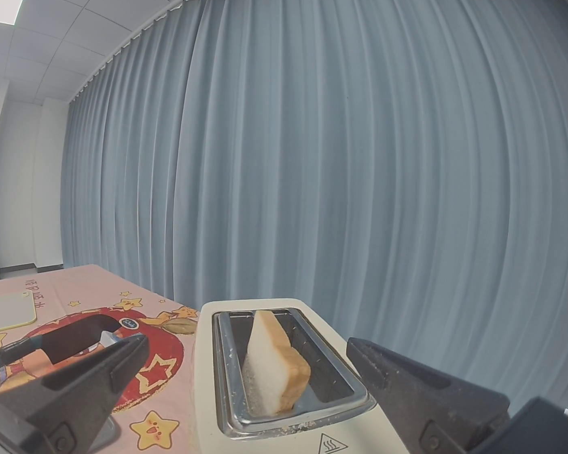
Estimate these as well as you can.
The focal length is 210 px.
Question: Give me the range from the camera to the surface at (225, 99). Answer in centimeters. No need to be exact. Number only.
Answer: 101

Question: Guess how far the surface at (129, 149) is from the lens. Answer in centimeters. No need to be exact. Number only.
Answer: 133

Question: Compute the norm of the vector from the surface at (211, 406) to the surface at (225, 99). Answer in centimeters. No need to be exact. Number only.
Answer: 125

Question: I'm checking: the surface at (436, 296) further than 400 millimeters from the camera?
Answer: yes

